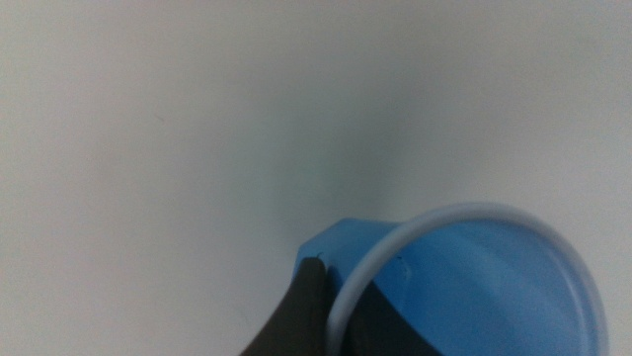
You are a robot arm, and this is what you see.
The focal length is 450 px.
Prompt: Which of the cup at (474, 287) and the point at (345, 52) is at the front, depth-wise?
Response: cup at (474, 287)

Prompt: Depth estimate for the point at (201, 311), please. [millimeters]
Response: 189

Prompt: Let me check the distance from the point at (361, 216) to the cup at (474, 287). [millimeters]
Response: 57

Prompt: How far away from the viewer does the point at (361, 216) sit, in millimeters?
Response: 204

